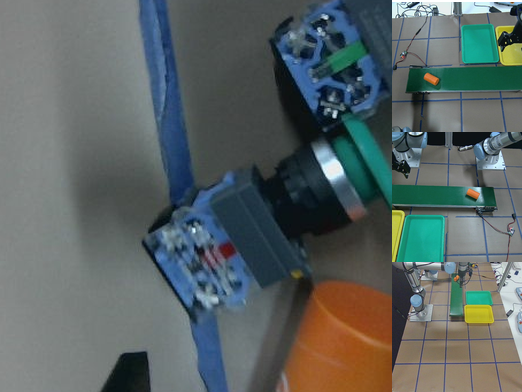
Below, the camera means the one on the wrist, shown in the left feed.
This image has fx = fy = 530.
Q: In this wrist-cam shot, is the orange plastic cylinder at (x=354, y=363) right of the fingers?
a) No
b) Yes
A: b)
